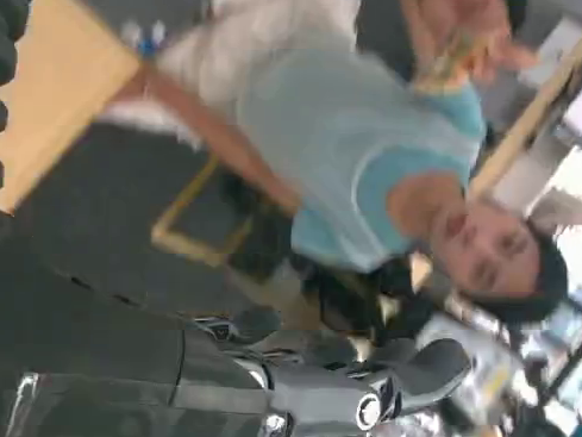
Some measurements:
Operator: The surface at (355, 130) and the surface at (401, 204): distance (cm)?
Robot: 15.8
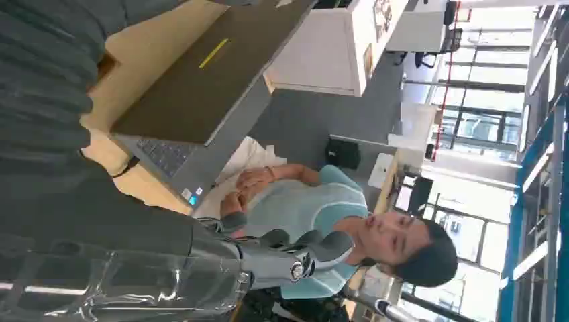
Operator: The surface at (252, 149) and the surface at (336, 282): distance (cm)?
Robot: 50.9
